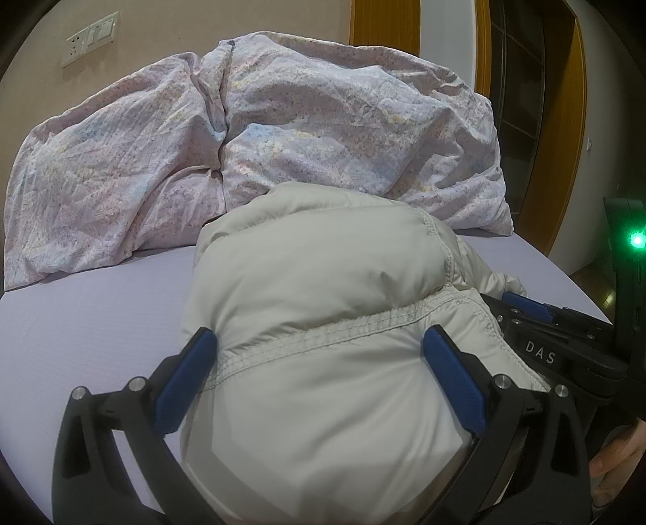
- Compare the surface at (137, 312) with the surface at (296, 451): which one is closer to the camera?
- The surface at (296, 451), I think.
- For the surface at (237, 113) and the surface at (173, 338), which is farther from the camera?
- Looks like the surface at (237, 113).
- whether the surface at (274, 337) is farther from the viewer than the surface at (162, 200)
- no
- Say the depth of the surface at (450, 353).
- Roughly 0.085 m.
- How far is the surface at (237, 113) from the surface at (274, 337)?
- Somewhere around 0.346 m.
